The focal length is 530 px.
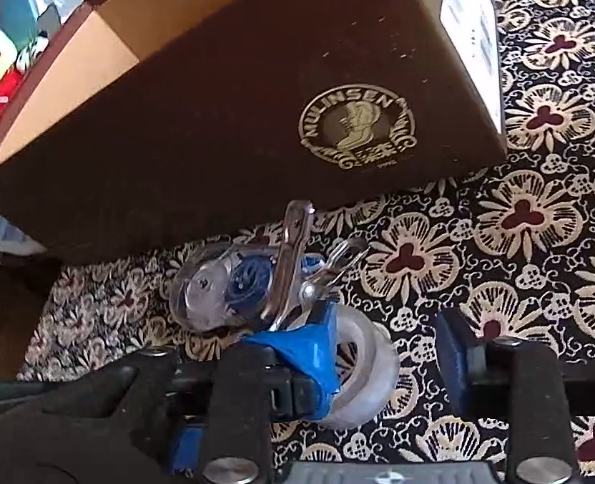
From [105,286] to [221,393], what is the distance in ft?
0.876

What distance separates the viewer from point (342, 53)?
161mm

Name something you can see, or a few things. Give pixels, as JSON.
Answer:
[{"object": "small clear tape roll", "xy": [366, 378]}]

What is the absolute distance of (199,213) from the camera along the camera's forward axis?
0.847 feet

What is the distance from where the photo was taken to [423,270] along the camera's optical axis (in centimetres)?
19.0

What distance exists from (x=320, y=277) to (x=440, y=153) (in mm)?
69

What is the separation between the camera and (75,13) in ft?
1.255

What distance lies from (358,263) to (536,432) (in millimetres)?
149

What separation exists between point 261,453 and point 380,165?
15.7cm

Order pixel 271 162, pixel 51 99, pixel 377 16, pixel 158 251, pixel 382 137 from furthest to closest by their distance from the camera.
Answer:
pixel 51 99, pixel 158 251, pixel 271 162, pixel 382 137, pixel 377 16

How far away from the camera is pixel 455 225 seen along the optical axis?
0.193 meters

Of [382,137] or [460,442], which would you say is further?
[382,137]

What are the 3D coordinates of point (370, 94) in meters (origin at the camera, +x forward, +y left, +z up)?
(0.174, -0.024, 0.050)

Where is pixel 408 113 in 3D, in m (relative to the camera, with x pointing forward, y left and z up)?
(0.178, -0.038, 0.045)

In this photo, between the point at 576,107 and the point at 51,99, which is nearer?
the point at 576,107

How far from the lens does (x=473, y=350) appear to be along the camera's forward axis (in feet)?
0.307

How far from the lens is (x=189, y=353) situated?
0.242 meters

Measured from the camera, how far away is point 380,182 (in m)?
0.213
